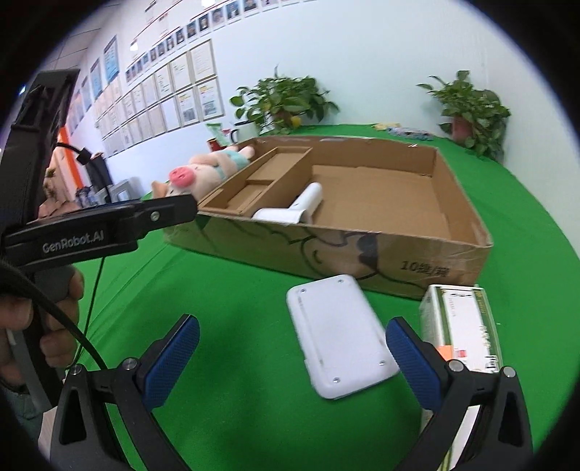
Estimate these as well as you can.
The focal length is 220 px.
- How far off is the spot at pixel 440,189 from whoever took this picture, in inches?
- 12.7 inches.
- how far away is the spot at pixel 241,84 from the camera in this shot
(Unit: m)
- 1.157 meters.
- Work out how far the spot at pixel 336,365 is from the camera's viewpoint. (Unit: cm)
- 14.1 centimeters.
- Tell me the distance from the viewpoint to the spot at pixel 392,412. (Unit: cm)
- 12.3 centimeters.
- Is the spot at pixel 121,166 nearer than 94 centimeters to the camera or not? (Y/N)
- N.
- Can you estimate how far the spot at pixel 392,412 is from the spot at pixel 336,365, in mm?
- 63 millimeters.
